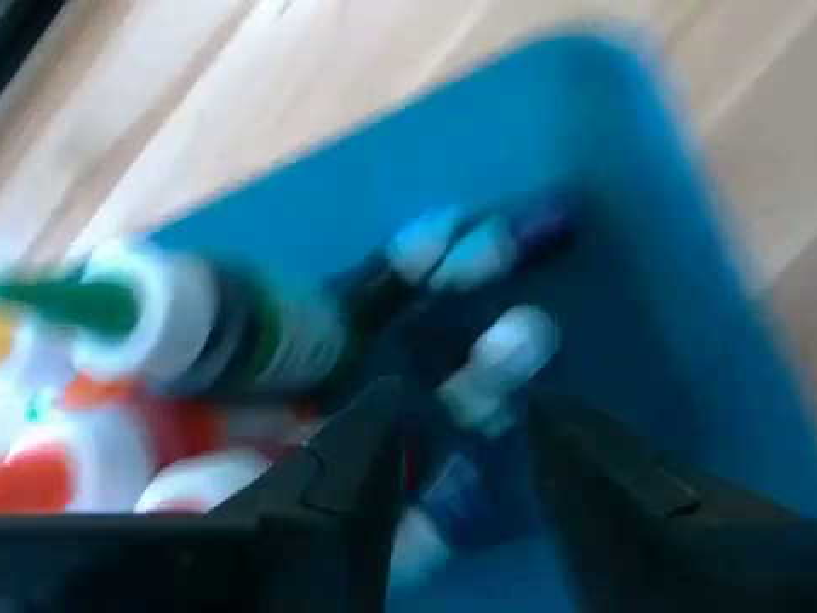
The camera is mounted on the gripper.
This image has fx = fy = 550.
Operator: For the TCP to reach the white-capped bottle at (x=453, y=486), what translation is needed in the TCP frame?
[A] left 0.0 cm, up 6.0 cm and forward 5.4 cm
[B] left 0.0 cm, down 6.0 cm and forward 5.4 cm
Robot: B
